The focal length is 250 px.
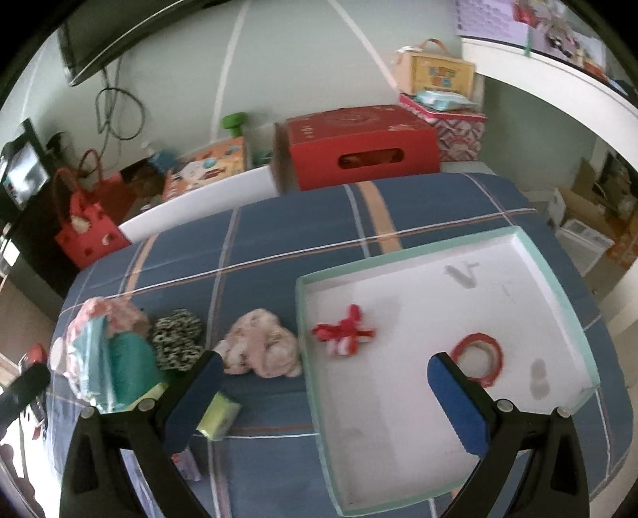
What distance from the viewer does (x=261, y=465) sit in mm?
177

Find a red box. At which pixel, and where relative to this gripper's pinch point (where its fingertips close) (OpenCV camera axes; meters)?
(354, 145), offset (0.065, -0.321, 0.324)

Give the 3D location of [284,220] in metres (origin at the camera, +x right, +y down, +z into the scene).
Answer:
(-0.060, -0.095, 0.370)

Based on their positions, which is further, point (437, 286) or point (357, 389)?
point (437, 286)

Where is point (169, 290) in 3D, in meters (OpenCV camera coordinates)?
(-0.234, 0.013, 0.322)

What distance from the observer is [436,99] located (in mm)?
415

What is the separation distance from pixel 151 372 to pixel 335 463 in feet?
0.635

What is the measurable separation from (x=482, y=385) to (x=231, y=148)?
0.646 metres

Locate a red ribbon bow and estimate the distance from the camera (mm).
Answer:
(344, 330), 219 mm

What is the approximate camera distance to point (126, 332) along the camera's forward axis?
0.633ft

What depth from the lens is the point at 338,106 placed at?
0.586 meters

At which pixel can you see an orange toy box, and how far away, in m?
(207, 169), 0.491 m

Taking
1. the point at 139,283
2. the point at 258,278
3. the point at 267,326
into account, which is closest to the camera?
the point at 267,326

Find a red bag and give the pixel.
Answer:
(85,235)

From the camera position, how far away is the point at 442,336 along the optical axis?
22.1cm

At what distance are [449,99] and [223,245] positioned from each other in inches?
23.70

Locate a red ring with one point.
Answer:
(476, 356)

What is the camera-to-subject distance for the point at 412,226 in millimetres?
318

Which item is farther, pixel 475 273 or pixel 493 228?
pixel 493 228

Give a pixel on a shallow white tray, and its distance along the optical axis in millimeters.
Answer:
(518, 247), 250 millimeters

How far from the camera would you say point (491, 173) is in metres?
0.515

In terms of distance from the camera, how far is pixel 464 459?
0.149 metres

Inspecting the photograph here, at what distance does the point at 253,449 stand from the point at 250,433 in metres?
0.016
